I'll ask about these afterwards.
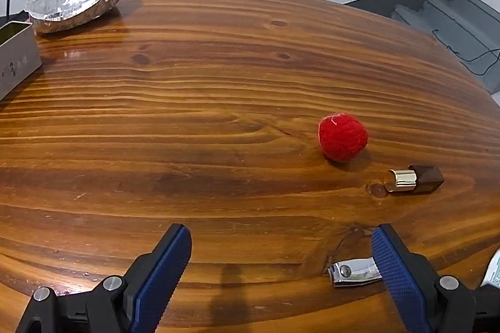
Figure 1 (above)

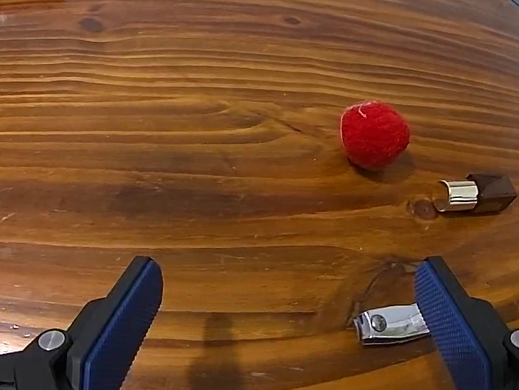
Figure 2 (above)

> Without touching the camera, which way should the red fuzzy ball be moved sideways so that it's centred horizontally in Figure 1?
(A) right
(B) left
(B)
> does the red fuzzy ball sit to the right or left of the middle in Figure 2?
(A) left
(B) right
(B)
